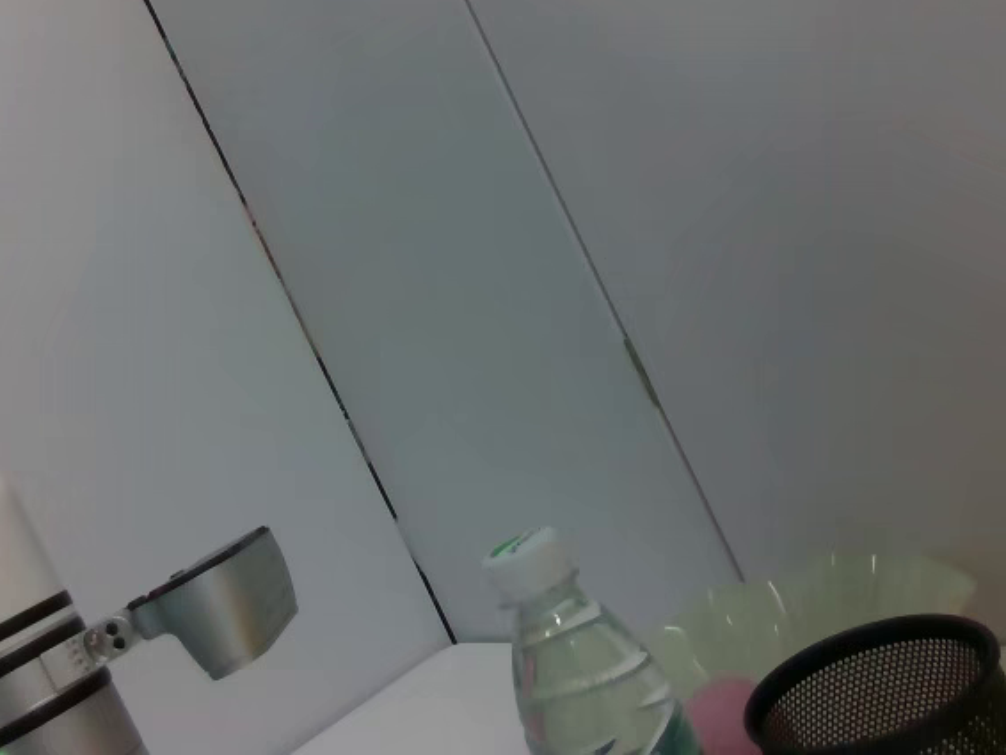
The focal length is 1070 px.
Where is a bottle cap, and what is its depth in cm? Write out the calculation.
Pixel: (530, 564)
Endpoints: (493, 582), (562, 547)
Apparent span = √((562 - 493)² + (582 - 547)²) = 77 px
True span ≈ 2.9 cm
Depth = focal length × true span / apparent span = 1070 × 2.9 / 77 = 40.3 cm
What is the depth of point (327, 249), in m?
0.91
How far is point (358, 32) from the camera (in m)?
0.76
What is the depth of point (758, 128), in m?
0.54
